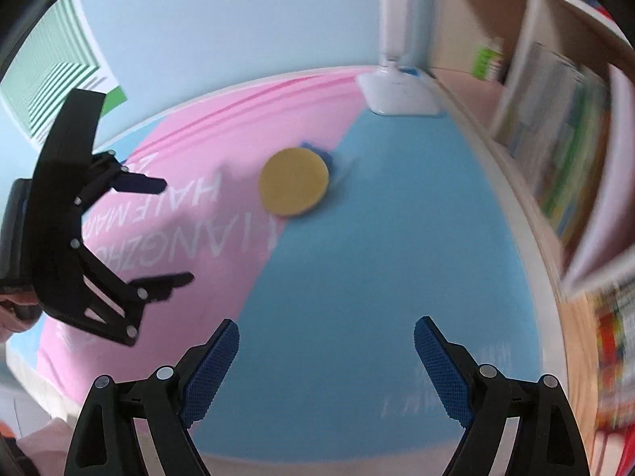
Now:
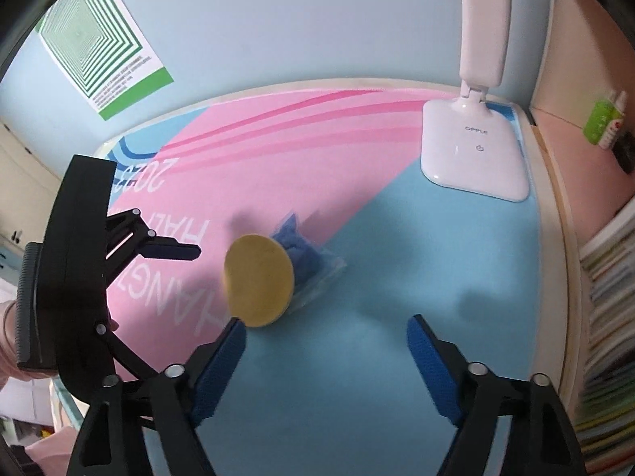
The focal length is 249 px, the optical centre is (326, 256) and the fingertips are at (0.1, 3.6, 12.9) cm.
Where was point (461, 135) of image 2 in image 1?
[390, 87]
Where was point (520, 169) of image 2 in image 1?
[434, 100]
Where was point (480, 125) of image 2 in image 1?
[400, 80]
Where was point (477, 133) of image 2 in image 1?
[400, 85]
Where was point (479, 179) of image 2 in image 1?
[411, 108]
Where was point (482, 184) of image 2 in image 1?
[414, 110]
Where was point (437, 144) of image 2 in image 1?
[375, 94]
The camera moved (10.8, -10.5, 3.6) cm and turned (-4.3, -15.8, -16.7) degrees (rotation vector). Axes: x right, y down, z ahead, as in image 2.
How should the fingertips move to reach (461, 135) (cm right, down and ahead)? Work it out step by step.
Match in image 1: (390, 87)
Lens distortion: too large to triangulate
Depth ≈ 21.2 cm
Right of the camera ≈ 14.4 cm
Down from the camera ≈ -12.8 cm
From the fingertips = (right, down, depth) - fingertips = (14.4, -12.8, 21.2) - (0.1, 3.6, 12.9) = (14.3, -16.4, 8.3) cm
Between the fingers? no
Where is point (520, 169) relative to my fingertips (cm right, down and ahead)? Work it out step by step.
Match in image 1: (434, 100)
Lens distortion: too large to triangulate
Depth ≈ 18.6 cm
Right of the camera ≈ 20.0 cm
Down from the camera ≈ -9.0 cm
From the fingertips = (right, down, depth) - fingertips = (20.0, -9.0, 18.6) - (0.1, 3.6, 12.9) = (19.9, -12.6, 5.7) cm
Between the fingers? no
